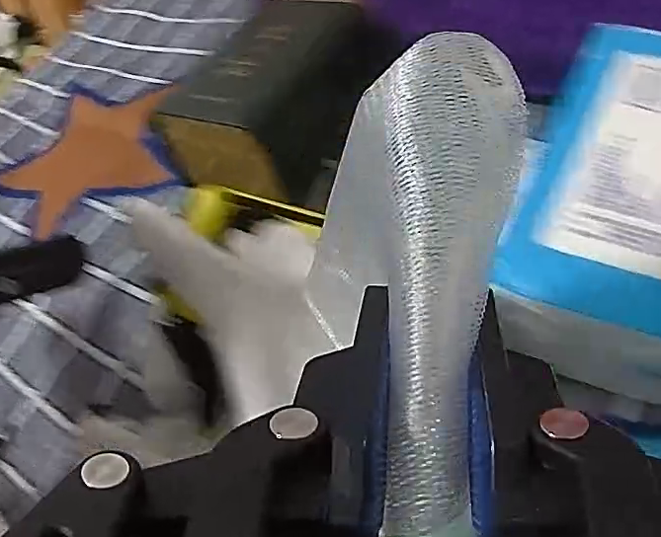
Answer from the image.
Depth reading at the surface at (126, 230)? (in m) Leave out the unit. 0.345
How far is the surface at (622, 215) from where the picture was taken? (in m) Leave out the unit. 0.193
Pick the farther one: the surface at (565, 200) or the surface at (69, 94). surface at (69, 94)
Check: the surface at (625, 144) nearer than 0.1 m to camera? nope
Q: distance between the surface at (565, 200) and the surface at (126, 230)? (in m) Leave out the unit. 0.247
What's the distance to the surface at (622, 251) from the camera position? (in m) Leave out the unit. 0.185
Between the surface at (622, 251) and the surface at (69, 94), what's the distance? (in m) Leave out the unit. 0.442
What is the depth value of the surface at (236, 307)? (in m) Leave out the unit. 0.197
